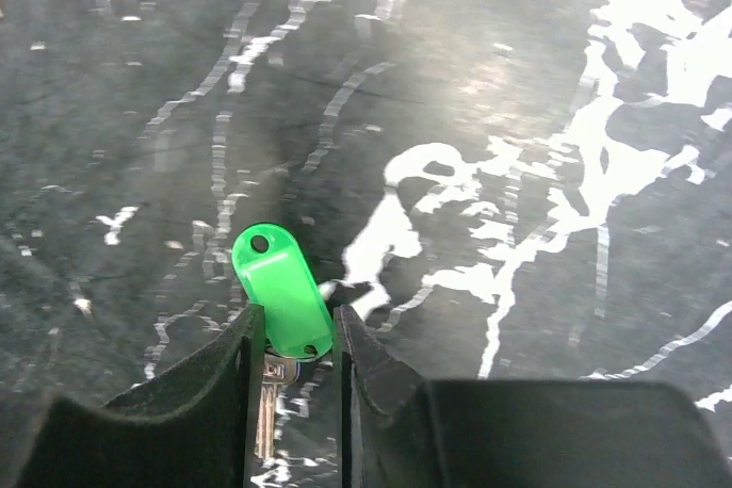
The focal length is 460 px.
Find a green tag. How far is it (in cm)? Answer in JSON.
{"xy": [266, 256], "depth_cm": 13.9}
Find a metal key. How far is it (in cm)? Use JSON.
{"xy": [282, 368], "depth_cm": 15.9}
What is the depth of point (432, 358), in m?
0.156
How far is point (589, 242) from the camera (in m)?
0.137
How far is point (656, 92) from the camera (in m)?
0.121
